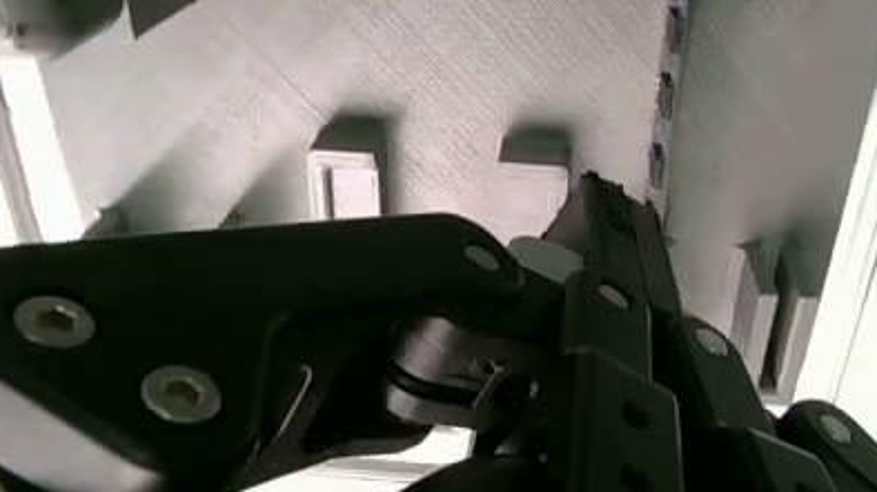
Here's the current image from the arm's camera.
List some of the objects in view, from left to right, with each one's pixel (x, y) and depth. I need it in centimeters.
gray plastic block: [110, 221], 23.7 cm
gray plastic block: [535, 176], 21.6 cm
gray plastic block: [755, 301], 22.1 cm
gray plastic block: [800, 272], 22.6 cm

